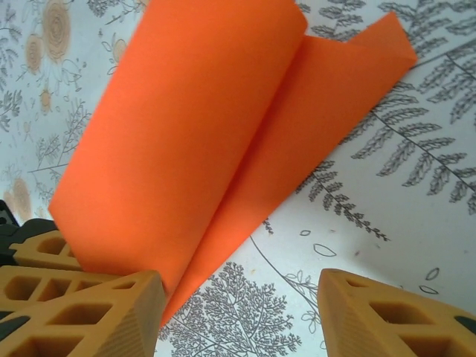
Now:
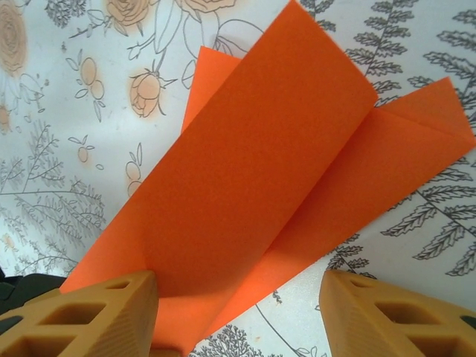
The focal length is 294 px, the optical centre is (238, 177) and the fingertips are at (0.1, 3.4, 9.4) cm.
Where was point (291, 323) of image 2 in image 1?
[281, 252]
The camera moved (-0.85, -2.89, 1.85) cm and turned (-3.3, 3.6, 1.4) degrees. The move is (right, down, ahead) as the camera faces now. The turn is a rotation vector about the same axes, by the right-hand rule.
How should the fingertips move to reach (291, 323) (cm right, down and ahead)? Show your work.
Match in image 1: (281, 252)
Lens distortion: small
With the camera's turn undone = (281, 252) rotated by (3.3, -3.6, -1.4) degrees = (263, 233)
Disparity in y = 233 - 323 = -90 px
Pixels from centre = 233 - 177 = 56 px
Depth = (focal length × move down - pixels from centre × move ahead) / disparity = (294 × (-2.89) - 56 × 1.85) / (-90) = (-849.66 - 103.6) / (-90) = -953.26 / (-90) = 10.6 cm
Right of the camera = (x - centre x) × depth / focal length = (291 - 238) × 10.6 / 294 = 1.9 cm
Down from the camera = (y - centre y) × depth / focal length = (323 - 177) × 10.6 / 294 = 5.3 cm
From the fingertips = (right, down, depth) - fingertips = (1.9, 5.3, 10.6) - (0.1, 3.4, 9.4) = (1.8, 1.9, 1.2) cm
Between the fingers? no
